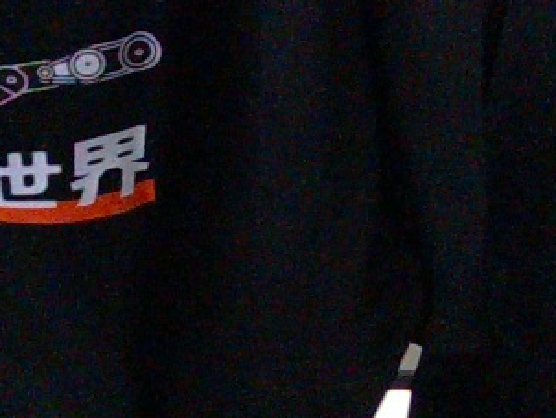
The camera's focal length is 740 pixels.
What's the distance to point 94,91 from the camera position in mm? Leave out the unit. 269
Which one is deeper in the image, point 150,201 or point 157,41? point 150,201
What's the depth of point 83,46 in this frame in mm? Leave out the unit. 257
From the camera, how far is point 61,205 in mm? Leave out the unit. 307
